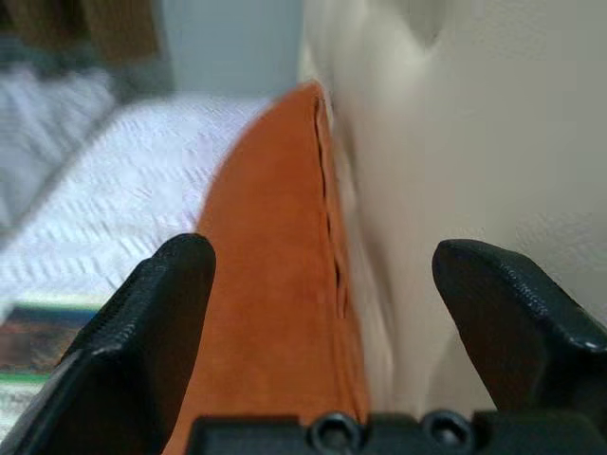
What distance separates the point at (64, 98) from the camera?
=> 771 mm.
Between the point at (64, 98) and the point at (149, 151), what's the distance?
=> 246 mm.
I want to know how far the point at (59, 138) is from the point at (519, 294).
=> 787 mm.
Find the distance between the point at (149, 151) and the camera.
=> 701 mm.
